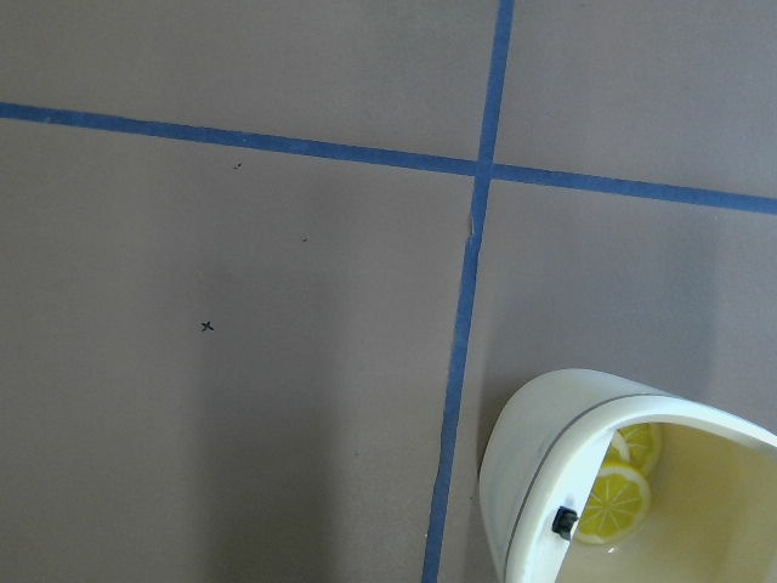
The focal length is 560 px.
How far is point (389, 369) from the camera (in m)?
0.370
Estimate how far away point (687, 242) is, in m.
0.368
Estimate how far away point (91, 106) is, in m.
0.368
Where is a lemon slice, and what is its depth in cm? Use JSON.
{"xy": [616, 509], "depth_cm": 36.3}
